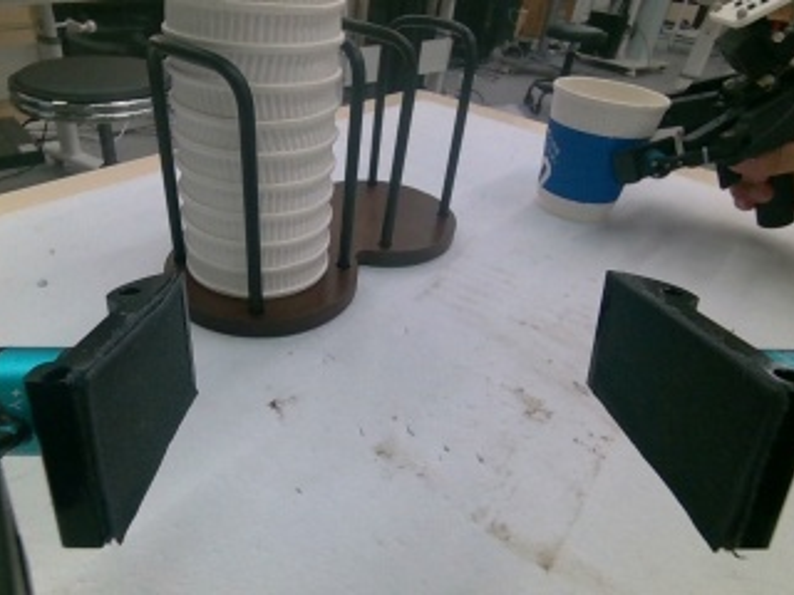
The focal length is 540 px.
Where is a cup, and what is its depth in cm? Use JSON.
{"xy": [606, 112], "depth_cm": 36.6}
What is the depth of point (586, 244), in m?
0.39
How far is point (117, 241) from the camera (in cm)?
33.4
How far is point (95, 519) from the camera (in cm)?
6.9
